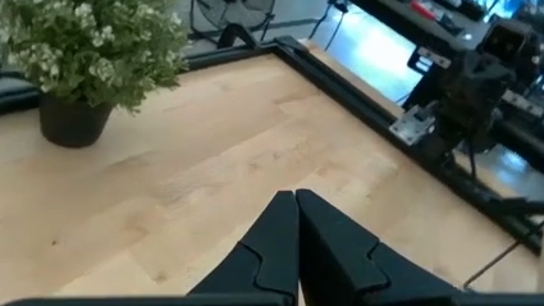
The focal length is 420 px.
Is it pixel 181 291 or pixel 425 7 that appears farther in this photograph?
pixel 425 7

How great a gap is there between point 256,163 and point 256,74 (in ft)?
0.80

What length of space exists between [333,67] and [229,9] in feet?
6.36

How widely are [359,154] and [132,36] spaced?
464 millimetres

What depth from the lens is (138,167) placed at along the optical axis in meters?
0.47

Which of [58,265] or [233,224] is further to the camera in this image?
[233,224]

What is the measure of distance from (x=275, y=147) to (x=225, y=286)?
1.813ft

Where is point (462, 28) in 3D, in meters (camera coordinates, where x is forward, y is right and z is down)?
(1.103, 0.505, -0.330)

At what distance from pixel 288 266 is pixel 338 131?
67.6 cm

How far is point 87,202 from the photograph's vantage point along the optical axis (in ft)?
1.33

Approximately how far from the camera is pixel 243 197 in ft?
1.66

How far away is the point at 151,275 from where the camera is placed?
0.38m

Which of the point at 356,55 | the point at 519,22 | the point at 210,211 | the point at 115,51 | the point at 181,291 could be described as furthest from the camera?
the point at 356,55

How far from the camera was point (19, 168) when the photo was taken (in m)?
0.40

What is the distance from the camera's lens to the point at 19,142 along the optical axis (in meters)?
0.42

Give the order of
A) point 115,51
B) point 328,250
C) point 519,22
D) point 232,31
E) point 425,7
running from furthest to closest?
point 425,7 > point 232,31 > point 519,22 > point 115,51 > point 328,250

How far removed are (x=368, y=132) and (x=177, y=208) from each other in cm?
44.1

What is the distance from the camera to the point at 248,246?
74mm

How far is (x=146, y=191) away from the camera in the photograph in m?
0.45

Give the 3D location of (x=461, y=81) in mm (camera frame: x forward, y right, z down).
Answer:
(519, 234, -89)

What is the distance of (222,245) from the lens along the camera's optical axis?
0.44 metres

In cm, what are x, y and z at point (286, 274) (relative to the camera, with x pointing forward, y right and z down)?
(6.5, 0.2, 1.9)
